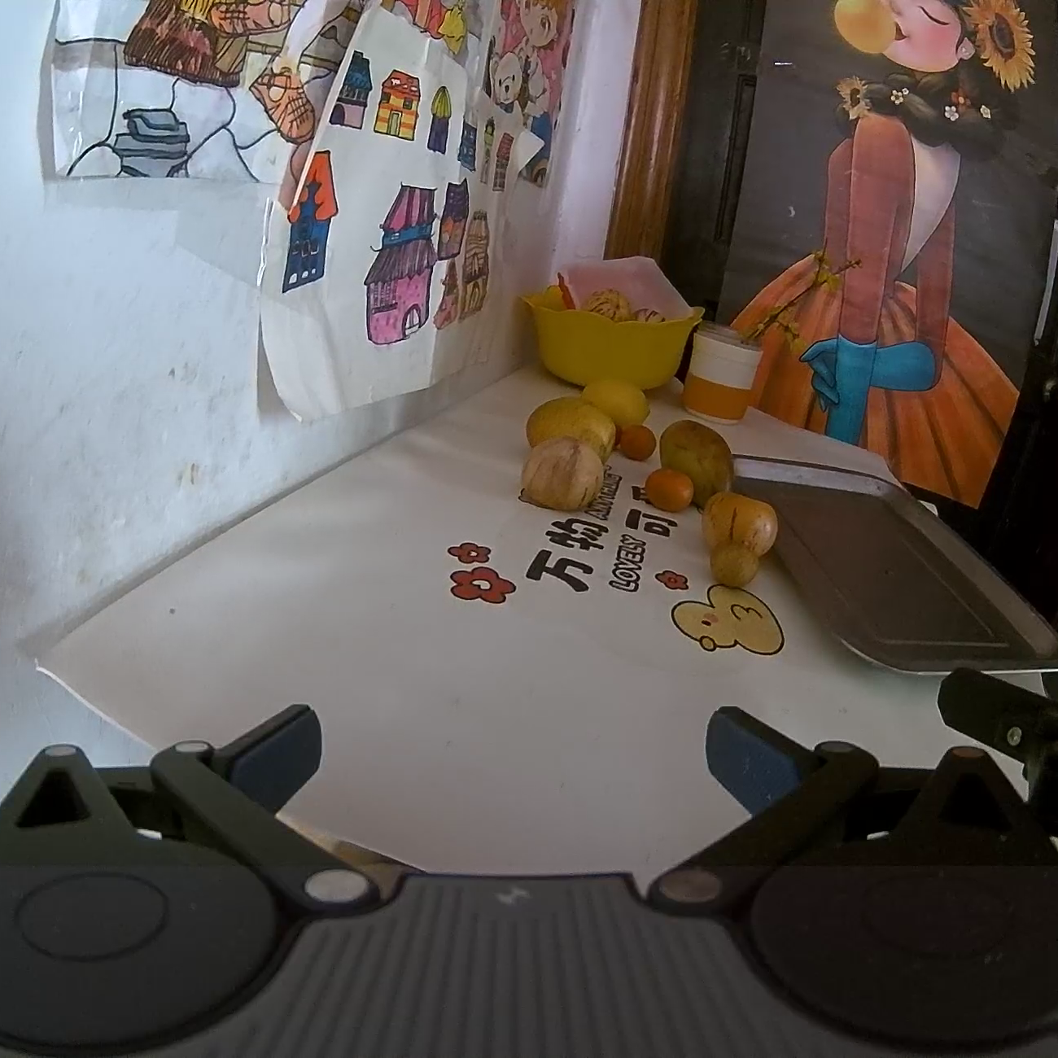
Looking from the yellow bowl at pixel x=583, y=347 in the image, is the grey metal tray at pixel x=881, y=570 up or down? -> Down
Should the grey metal tray at pixel x=881, y=570 go down or up in the frame in order to reach the white-orange cup? -> Up
Does the tan round fruit at pixel x=565, y=472 have a width larger than 25 millimeters? -> Yes
As the image shows it, is the grey metal tray at pixel x=881, y=570 left or right of the lemon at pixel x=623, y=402? -> Right
Along the horizontal axis of the image, is the grey metal tray at pixel x=881, y=570 left or right of the tan round fruit at pixel x=565, y=472? -> Right
The grey metal tray at pixel x=881, y=570 is staying where it is; to get the white-orange cup there, must it go farther from the camera or closer to it? -> Closer
For a robot that picked up the yellow bowl at pixel x=583, y=347, which way would it carry it to reach the grey metal tray at pixel x=881, y=570, left or right in the frame? -> Right
The yellow bowl at pixel x=583, y=347 is fixed in place. Closer to the camera or farther from it: which way does the tan round fruit at pixel x=565, y=472 have to go to reach it? -> Farther
